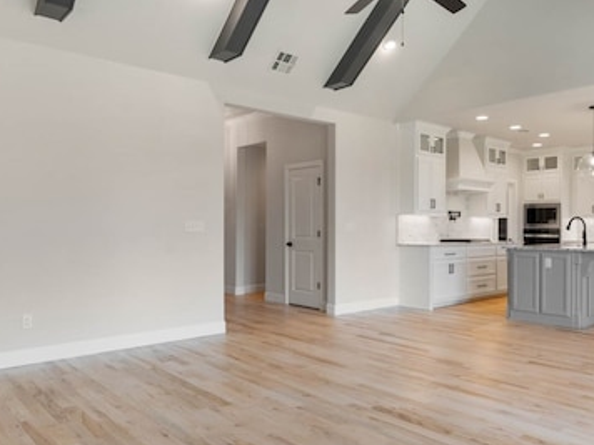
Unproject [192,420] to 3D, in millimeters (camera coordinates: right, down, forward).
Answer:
(-623, 1221, 3286)

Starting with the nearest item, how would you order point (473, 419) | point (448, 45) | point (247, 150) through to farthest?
1. point (473, 419)
2. point (448, 45)
3. point (247, 150)

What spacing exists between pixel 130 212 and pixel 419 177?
13.6 ft

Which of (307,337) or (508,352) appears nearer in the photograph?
(508,352)

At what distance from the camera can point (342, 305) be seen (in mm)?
7083

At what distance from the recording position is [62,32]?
4.93 meters

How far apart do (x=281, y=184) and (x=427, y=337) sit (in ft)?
12.5

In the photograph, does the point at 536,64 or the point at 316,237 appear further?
the point at 316,237

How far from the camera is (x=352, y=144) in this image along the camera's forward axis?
726 cm

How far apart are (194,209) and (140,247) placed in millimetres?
702

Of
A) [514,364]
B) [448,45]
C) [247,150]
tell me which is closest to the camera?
[514,364]

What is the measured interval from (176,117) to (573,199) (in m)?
7.45

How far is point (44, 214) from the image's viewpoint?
16.3ft

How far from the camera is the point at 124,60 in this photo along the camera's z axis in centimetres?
536

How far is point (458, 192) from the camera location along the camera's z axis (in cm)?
883

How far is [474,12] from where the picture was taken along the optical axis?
6188 mm

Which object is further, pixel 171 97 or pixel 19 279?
pixel 171 97

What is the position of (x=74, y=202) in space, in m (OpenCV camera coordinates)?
(-2.01, -0.18, 5.11)

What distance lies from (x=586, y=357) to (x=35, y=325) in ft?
16.1

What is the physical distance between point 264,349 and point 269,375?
945 millimetres

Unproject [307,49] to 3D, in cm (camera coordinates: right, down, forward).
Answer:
(15, -195, 593)

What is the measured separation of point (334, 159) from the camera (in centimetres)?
707

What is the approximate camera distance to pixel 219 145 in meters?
5.99
